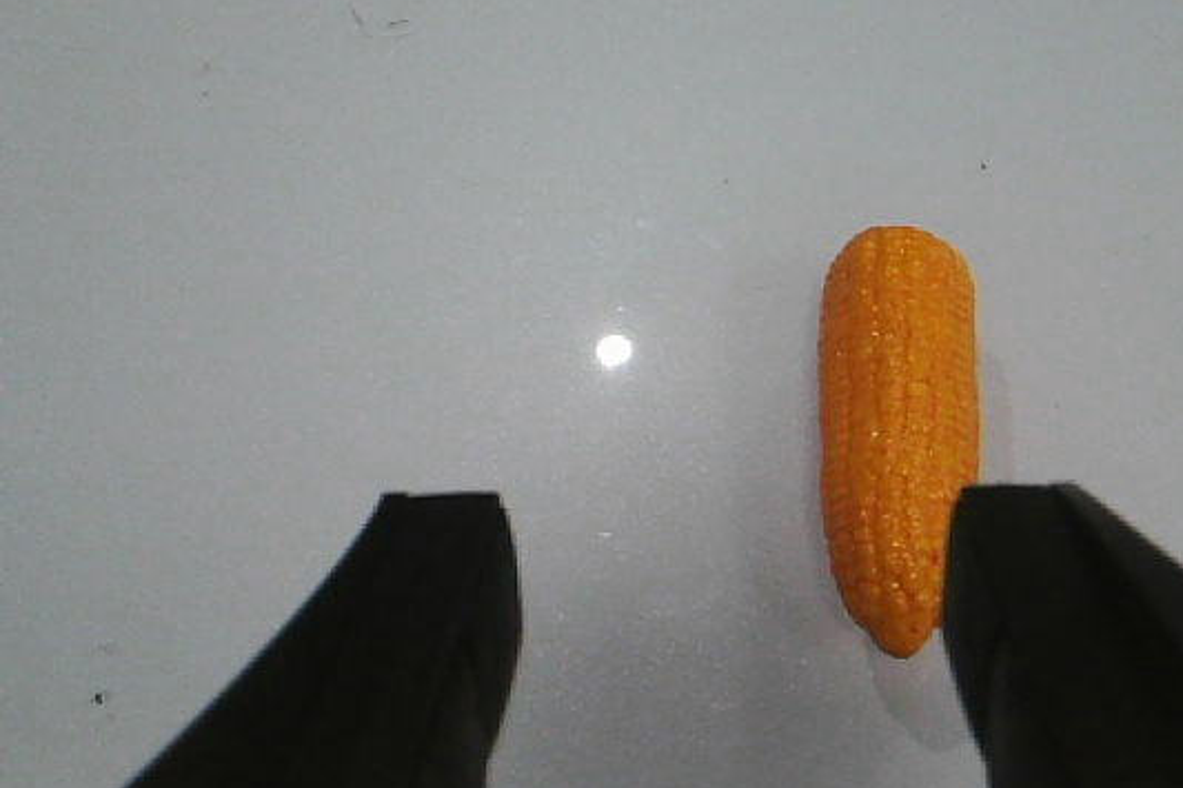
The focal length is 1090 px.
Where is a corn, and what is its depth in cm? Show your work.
Position in the image: (900, 422)
Edges: (898, 227), (898, 655)
Size in the image = 655 - 227 = 428 px
Physical size ≈ 13.0 cm
Depth = focal length · physical size / size in the image = 1090 · 13.0 / 428 = 33.1 cm
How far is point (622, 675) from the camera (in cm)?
32.9
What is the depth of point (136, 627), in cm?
35.7
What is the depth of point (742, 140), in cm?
44.1
